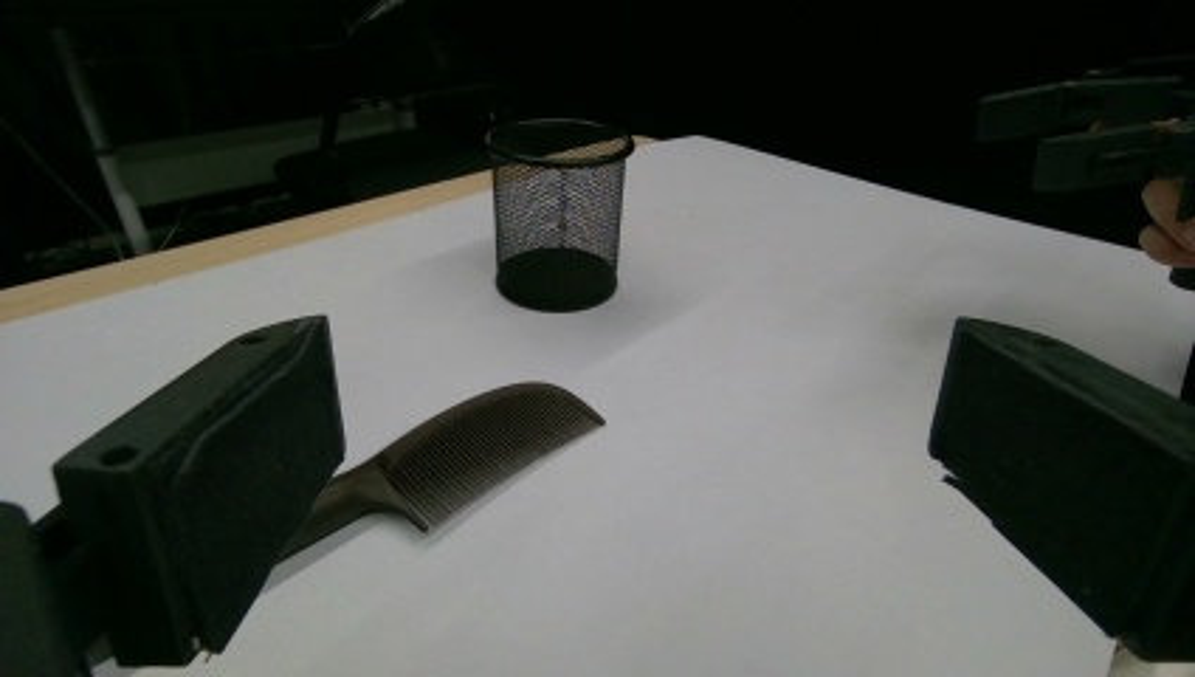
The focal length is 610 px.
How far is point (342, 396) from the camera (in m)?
0.313
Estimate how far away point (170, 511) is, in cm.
6.0
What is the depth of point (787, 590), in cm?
23.1
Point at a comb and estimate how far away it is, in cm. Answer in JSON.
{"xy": [466, 449], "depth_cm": 27.5}
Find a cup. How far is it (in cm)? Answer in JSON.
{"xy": [553, 207], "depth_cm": 35.4}
